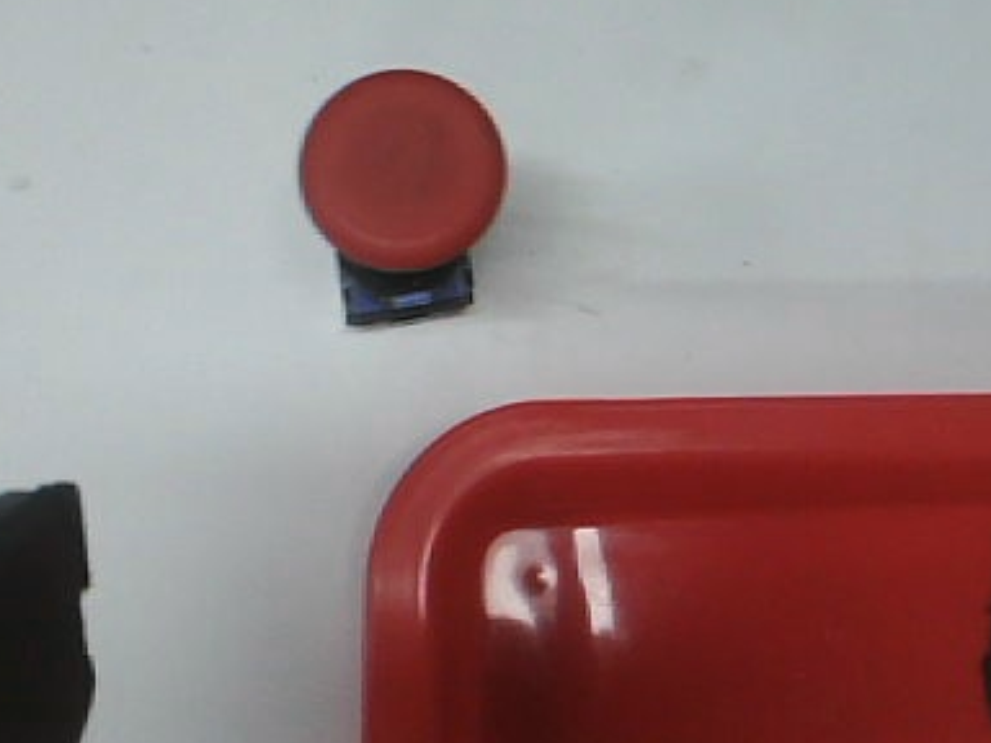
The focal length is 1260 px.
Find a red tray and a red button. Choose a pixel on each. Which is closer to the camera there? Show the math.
Red tray: at (677, 638), depth ≈ 29.5 cm
Red button: at (401, 150), depth ≈ 23.7 cm
Compare the depths: 23.7 < 29.5
Answer: red button
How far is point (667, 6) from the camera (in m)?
0.334
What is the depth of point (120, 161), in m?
0.306
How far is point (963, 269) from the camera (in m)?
0.325
